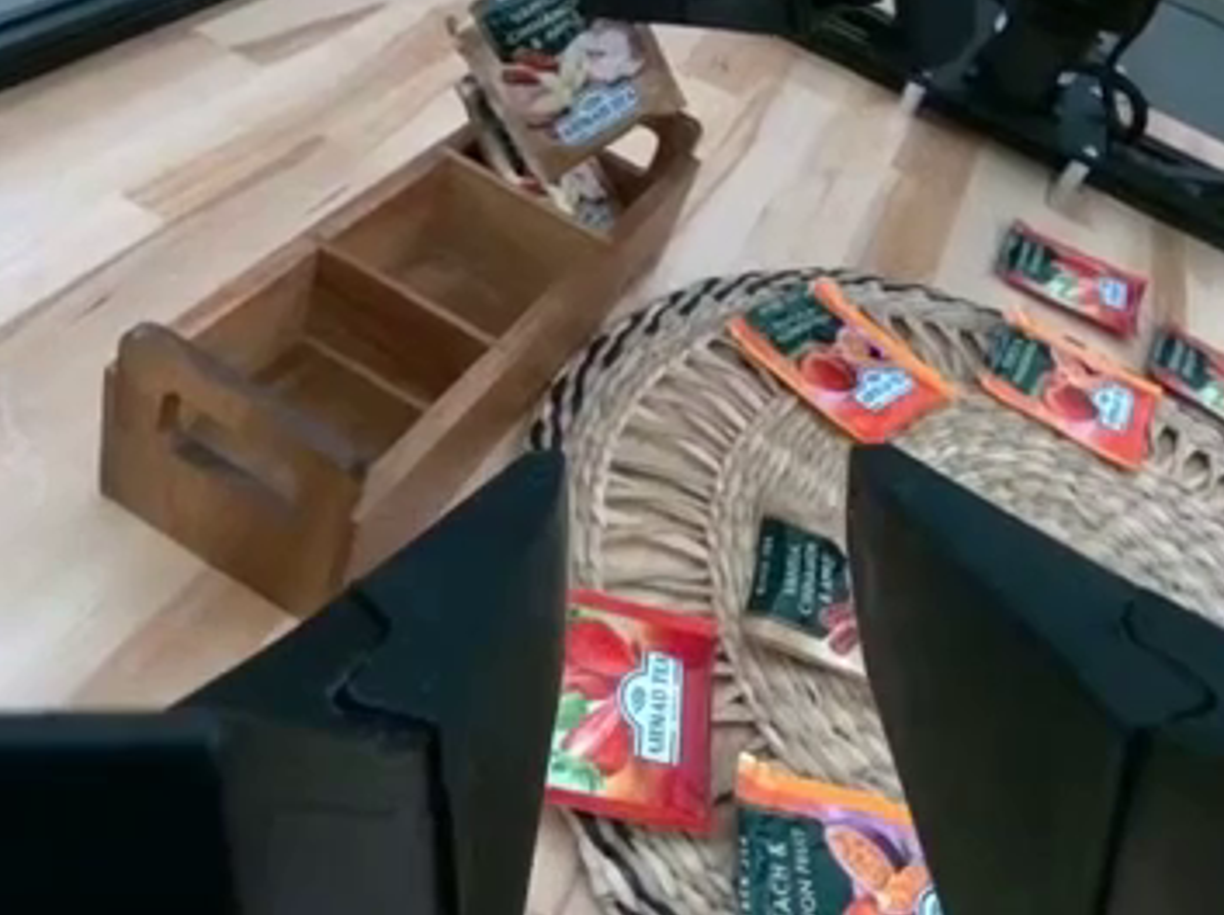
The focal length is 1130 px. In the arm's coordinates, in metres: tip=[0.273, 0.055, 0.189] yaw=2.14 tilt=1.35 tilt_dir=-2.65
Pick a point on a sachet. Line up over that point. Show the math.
Sachet: pixel (559, 57)
Spot straight below the gripper: below the image
Gap right in the image ≈ -0.005 m
Gap up in the image ≈ 0.308 m
Image right, in the arm's axes = (cos(yaw), sin(yaw)) = (cos(2.14), sin(2.14)) = (-0.539, 0.842)
Image up, in the arm's axes = (-sin(yaw), cos(yaw)) = (-0.842, -0.539)
Move = gap right × image right + gap up × image up = -0.005 × (-0.539, 0.842) + 0.308 × (-0.842, -0.539) = (-0.257, -0.170) m
New position = tip + move = (0.273, 0.055) + (-0.257, -0.170) = (0.016, -0.115) m
Length of the move = √((-0.257)² + (-0.170)²) = 0.308 m
Already lined up (within 0.02 m)? 0.308 ≥ 0.02, so no
